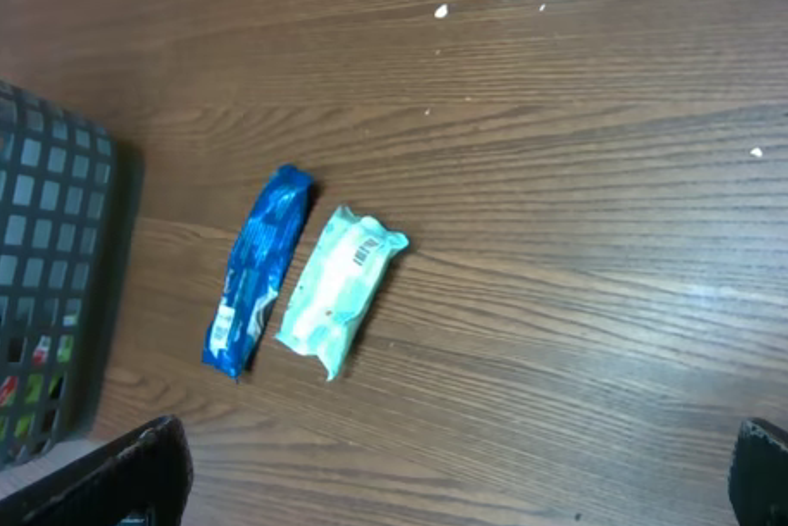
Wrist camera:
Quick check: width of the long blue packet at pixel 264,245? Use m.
0.047 metres.

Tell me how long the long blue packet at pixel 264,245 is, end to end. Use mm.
191 millimetres.

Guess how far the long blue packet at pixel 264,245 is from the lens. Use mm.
490 millimetres.

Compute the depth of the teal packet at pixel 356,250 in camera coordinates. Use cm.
44.0 centimetres.

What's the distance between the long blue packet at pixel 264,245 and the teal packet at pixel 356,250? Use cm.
10.2 centimetres.

